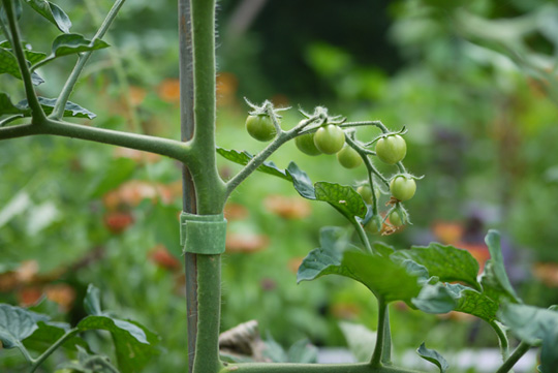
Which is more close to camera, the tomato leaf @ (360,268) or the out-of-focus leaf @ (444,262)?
the tomato leaf

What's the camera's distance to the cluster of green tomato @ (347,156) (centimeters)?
around 36.6 cm

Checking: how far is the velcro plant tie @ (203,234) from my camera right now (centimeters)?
around 33.0 cm

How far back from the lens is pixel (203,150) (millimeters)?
around 326 mm

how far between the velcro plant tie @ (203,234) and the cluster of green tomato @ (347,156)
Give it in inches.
around 2.9 in

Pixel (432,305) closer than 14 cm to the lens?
no

